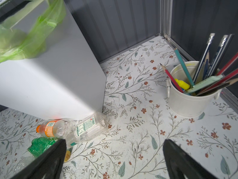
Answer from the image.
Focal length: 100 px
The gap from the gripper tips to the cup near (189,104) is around 20.8cm.
